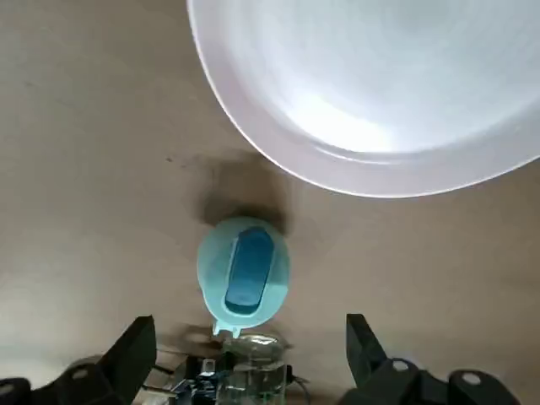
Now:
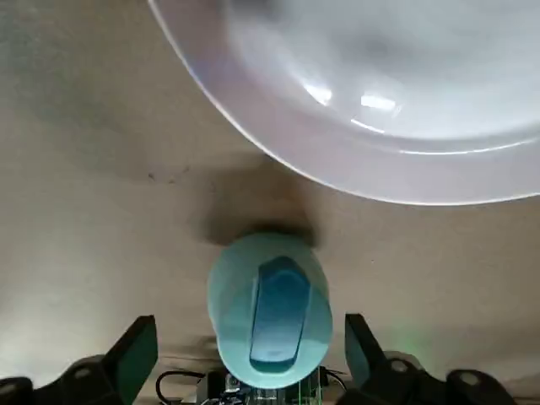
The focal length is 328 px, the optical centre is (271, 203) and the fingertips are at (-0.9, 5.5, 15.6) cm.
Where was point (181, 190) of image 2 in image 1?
[189, 173]
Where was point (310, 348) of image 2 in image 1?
[270, 299]
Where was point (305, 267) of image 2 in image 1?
[272, 238]
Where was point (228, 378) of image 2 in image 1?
[204, 363]
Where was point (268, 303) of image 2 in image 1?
[243, 257]
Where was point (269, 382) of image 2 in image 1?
[238, 321]
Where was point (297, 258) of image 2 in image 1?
[267, 230]
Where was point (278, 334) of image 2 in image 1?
[248, 281]
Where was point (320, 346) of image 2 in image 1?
[277, 298]
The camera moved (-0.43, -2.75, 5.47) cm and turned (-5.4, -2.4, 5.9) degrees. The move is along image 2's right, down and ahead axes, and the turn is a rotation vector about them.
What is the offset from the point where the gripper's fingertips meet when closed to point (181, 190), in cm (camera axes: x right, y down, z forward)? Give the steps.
Match in image 1: (189, 173)
Lens distortion: small
Corrected for the turn = (189, 173) rotated by (5.4, 2.4, -5.9) degrees = (198, 150)
Disparity in y = 150 - 190 = -40 px
Pixels from centre = 150 - 203 = -53 px
Depth = (focal length * move down - pixels from centre * move ahead) / disparity = (328 * (-2.75) - (-53) * 5.47) / (-40) = (-902 - (-289.91)) / (-40) = -612.09 / (-40) = 15.3 cm
Right of the camera = (x - centre x) * depth / focal length = (181 - 271) * 15.3 / 328 = -4.2 cm
Down from the camera = (y - centre y) * depth / focal length = (190 - 203) * 15.3 / 328 = -0.6 cm
Offset = (right, down, depth) - fingertips = (-4.2, -0.6, 15.3) - (-0.9, 5.5, 15.6) = (-3.3, -6.1, -0.3) cm
Between the fingers? no
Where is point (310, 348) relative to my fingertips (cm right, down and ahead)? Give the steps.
Match in image 1: (270, 299)
Lens distortion: small
Corrected for the turn = (270, 299) rotated by (5.4, 2.4, -5.9) degrees = (292, 265)
Disparity in y = 265 - 348 = -83 px
Pixels from centre = 265 - 203 = 62 px
Depth = (focal length * move down - pixels from centre * move ahead) / disparity = (328 * (-2.75) - 62 * 5.47) / (-83) = (-902 - 339.14) / (-83) = -1241.14 / (-83) = 15.0 cm
Right of the camera = (x - centre x) * depth / focal length = (310 - 271) * 15.0 / 328 = 1.8 cm
Down from the camera = (y - centre y) * depth / focal length = (348 - 203) * 15.0 / 328 = 6.6 cm
Offset = (right, down, depth) - fingertips = (1.8, 6.6, 15.0) - (-0.9, 5.5, 15.6) = (2.7, 1.1, -0.6) cm
Between the fingers? maybe
